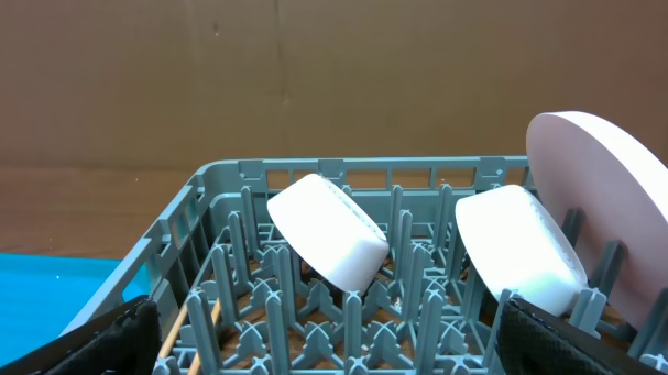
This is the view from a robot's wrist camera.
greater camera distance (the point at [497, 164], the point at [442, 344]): the point at [497, 164]
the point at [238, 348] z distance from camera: 11 inches
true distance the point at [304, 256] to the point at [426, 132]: 15 inches
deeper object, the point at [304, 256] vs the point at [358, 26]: the point at [358, 26]
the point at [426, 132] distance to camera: 23 inches
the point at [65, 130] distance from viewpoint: 26 inches
